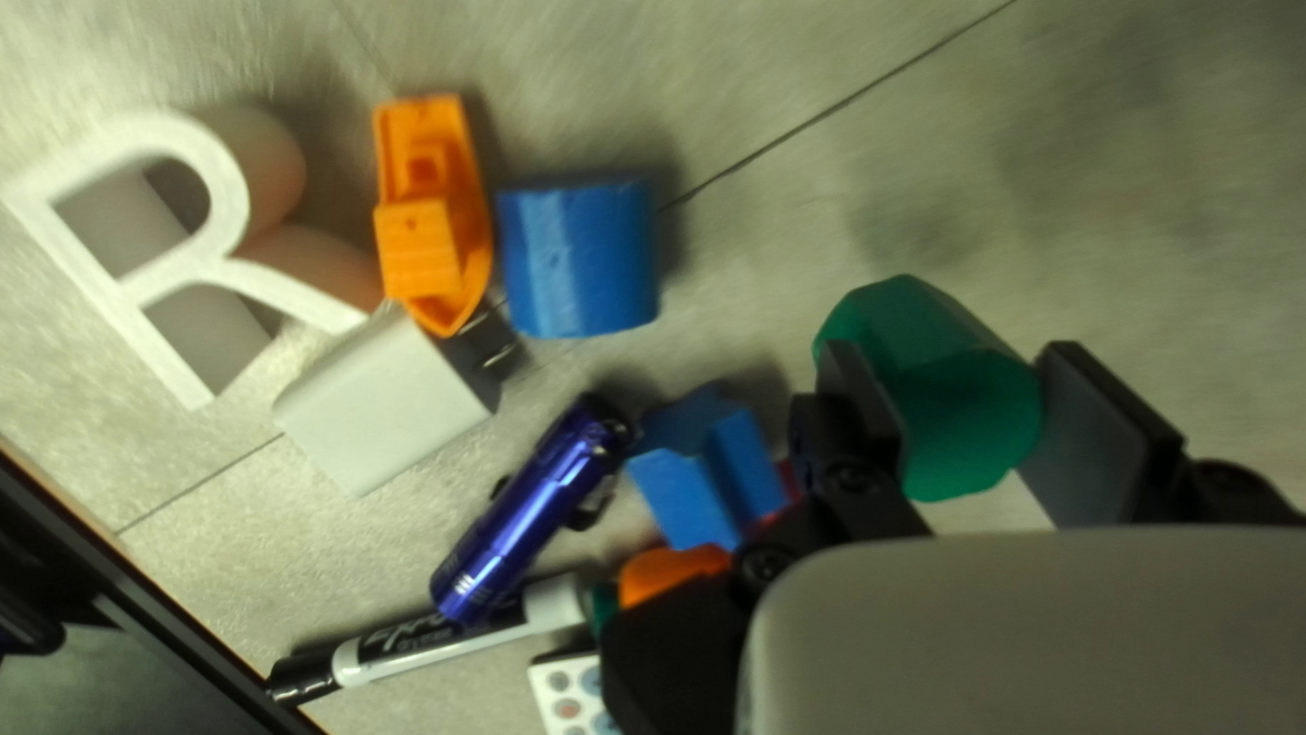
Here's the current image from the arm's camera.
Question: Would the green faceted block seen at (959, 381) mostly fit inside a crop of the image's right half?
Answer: yes

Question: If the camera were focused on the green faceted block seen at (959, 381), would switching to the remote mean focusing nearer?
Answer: no

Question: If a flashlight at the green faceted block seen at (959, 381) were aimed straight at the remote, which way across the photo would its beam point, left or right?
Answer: left

